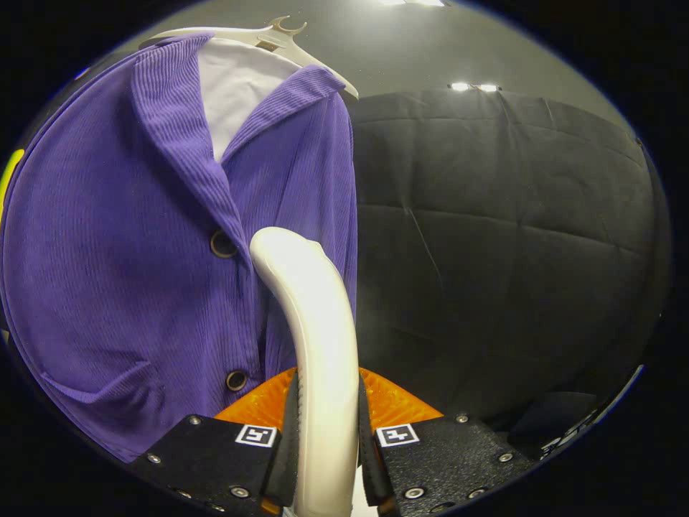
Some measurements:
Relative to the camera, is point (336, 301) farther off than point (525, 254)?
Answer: no
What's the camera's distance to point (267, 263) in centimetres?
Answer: 13.0
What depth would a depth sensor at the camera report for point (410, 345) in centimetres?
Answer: 58.7
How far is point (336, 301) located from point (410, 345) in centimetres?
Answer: 55.5
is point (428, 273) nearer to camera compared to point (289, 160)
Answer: no
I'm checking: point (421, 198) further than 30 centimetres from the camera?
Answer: yes
